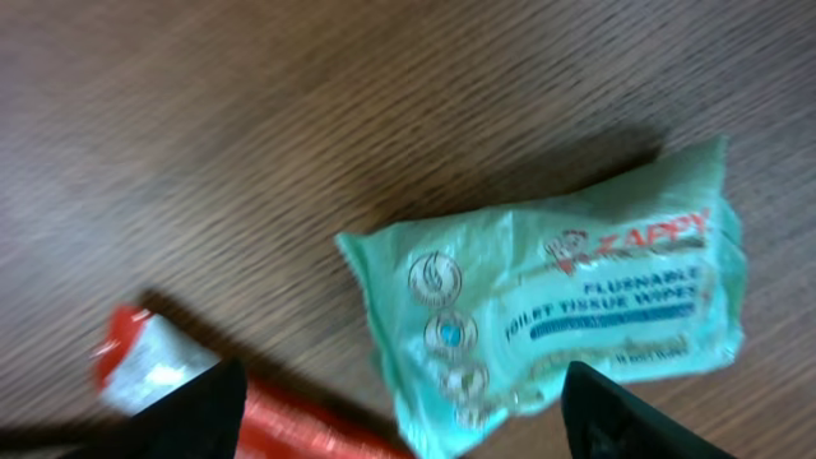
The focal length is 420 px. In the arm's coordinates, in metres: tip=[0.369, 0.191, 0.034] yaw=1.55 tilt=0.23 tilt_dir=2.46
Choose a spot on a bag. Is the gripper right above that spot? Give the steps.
Bag: pixel (590, 276)
Where the gripper would land: (393, 334)
Error right in the image ≈ 0.056 m
Error up in the image ≈ 0.016 m
Image right, in the arm's axes = (cos(yaw), sin(yaw)) = (cos(1.55), sin(1.55)) = (0.021, 1.000)
Image up, in the arm's axes = (-sin(yaw), cos(yaw)) = (-1.000, 0.021)
Move = error right × image right + error up × image up = 0.056 × (0.021, 1.000) + 0.016 × (-1.000, 0.021) = (-0.015, 0.056) m
New position = tip + move = (0.369, 0.191) + (-0.015, 0.056) = (0.354, 0.247) m
Length of the move = √((-0.015)² + 0.056²) = 0.058 m
Lined up (within 0.02 m)? 0.058 ≥ 0.02, so no
